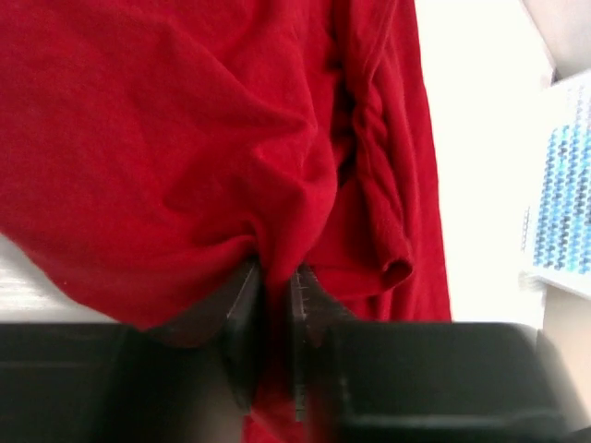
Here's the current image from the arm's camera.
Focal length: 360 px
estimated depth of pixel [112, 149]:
14 centimeters
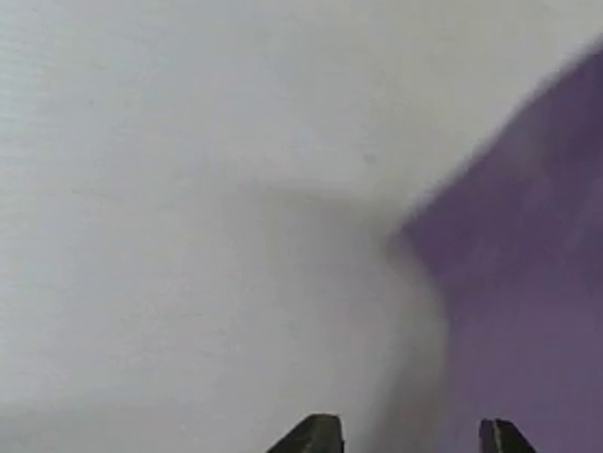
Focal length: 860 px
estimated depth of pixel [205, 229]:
27 centimeters
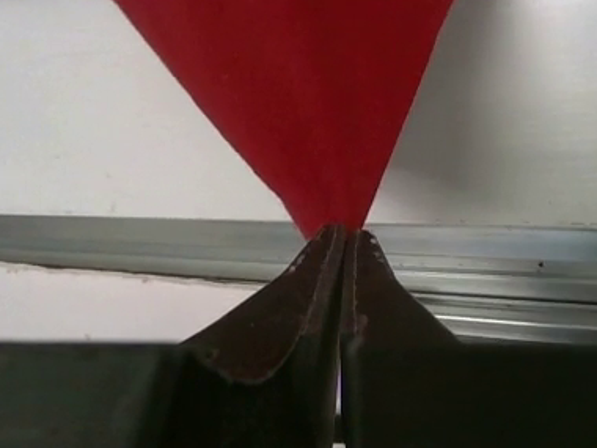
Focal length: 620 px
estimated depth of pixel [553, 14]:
22 centimeters
